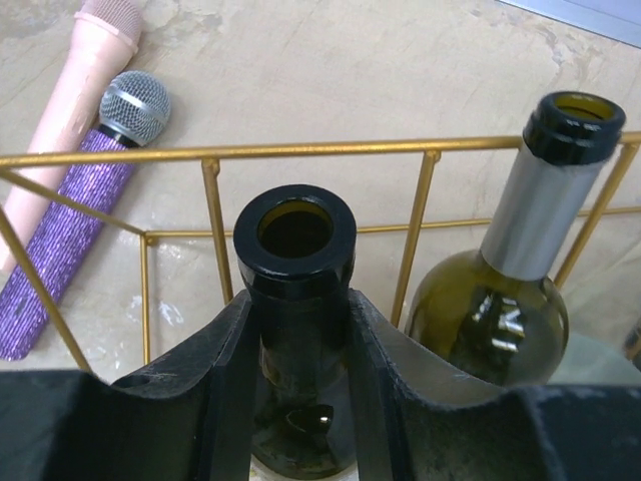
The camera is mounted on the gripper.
Measured from the camera, is pixel (289, 223) farther than pixel (418, 327)?
1. Yes
2. No
-> 2
What is the true 3D distance from pixel (560, 301) to pixel (421, 31)?
1. 191 mm
2. 443 mm
3. 291 mm
-> 3
What's the spatial distance between pixel (289, 223) and pixel (453, 294)?
1. 187 mm
2. 112 mm
3. 67 mm
4. 313 mm
-> 2
Farther one, pixel (387, 125) or pixel (118, 86)?
1. pixel (118, 86)
2. pixel (387, 125)
-> 2
